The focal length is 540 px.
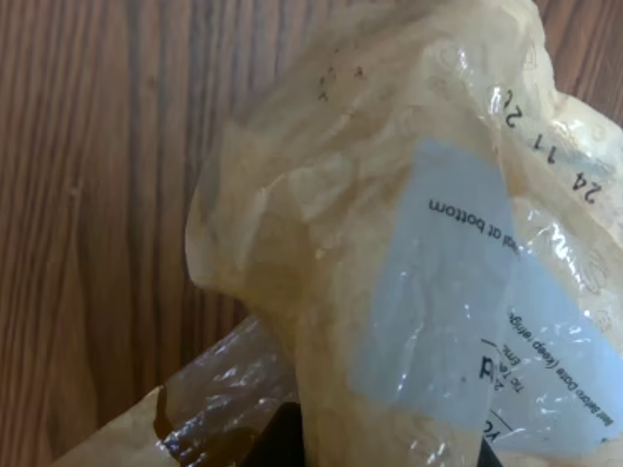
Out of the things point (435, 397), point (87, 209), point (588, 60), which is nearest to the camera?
point (435, 397)

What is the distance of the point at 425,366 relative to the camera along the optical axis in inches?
2.45

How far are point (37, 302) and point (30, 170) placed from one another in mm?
52

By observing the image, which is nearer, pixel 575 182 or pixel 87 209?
pixel 575 182

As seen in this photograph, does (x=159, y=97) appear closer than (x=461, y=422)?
No

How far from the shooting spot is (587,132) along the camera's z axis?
7.52 inches

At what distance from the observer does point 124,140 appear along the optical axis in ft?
0.69

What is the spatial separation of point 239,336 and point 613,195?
156 mm

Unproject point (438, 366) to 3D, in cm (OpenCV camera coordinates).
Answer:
(1.5, 1.6, 6.2)

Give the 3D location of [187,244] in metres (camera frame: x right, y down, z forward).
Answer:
(-0.044, 0.004, 0.202)

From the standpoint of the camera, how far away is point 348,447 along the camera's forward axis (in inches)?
2.46

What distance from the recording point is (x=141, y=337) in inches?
8.79

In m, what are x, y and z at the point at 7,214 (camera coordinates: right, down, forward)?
(-0.114, -0.007, 0.218)

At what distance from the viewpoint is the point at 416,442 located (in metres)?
0.06

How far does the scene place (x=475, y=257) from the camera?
6.5cm

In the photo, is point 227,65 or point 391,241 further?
point 227,65

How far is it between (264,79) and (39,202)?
0.320ft

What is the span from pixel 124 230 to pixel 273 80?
0.08 m

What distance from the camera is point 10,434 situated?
235 millimetres

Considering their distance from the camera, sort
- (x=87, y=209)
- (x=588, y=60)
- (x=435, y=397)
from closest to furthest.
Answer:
(x=435, y=397), (x=588, y=60), (x=87, y=209)

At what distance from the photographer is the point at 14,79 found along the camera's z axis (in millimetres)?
209

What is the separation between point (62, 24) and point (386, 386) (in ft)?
0.64
